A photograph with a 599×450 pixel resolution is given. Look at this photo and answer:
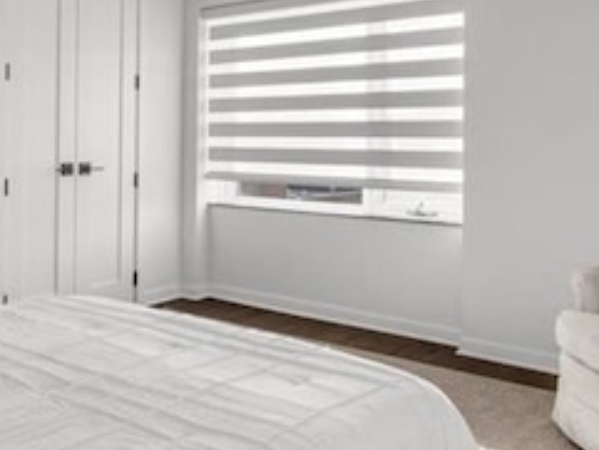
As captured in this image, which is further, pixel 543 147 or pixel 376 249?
pixel 376 249

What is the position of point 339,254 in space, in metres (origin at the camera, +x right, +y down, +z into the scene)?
(0.26, 0.18, 5.10)

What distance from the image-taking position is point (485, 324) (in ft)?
14.3

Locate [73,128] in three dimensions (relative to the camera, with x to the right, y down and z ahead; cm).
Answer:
(-147, -65, 494)

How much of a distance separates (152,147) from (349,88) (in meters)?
1.56

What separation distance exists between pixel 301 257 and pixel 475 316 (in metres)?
1.38

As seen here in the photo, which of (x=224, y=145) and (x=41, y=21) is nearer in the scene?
(x=41, y=21)

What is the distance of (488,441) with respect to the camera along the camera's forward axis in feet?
10.5

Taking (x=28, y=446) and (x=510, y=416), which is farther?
(x=510, y=416)

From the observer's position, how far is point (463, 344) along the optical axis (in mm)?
4454

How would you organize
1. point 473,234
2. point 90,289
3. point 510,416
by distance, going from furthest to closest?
point 90,289 → point 473,234 → point 510,416

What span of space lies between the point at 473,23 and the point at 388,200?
131 centimetres

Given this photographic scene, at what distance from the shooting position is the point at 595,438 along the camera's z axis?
9.61 ft

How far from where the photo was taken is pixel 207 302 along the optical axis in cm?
572

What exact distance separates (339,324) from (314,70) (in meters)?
1.69

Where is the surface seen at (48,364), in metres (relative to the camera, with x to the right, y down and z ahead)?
(-0.64, 0.34, 2.01)

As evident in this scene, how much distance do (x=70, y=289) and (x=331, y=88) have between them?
2.15m

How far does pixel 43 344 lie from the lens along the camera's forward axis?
7.16ft

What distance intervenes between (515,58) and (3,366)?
10.2 feet

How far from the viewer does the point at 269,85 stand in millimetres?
5316

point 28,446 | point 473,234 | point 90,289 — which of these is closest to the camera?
point 28,446

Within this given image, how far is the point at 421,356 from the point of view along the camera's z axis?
4.38 metres

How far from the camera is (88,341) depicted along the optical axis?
2207mm
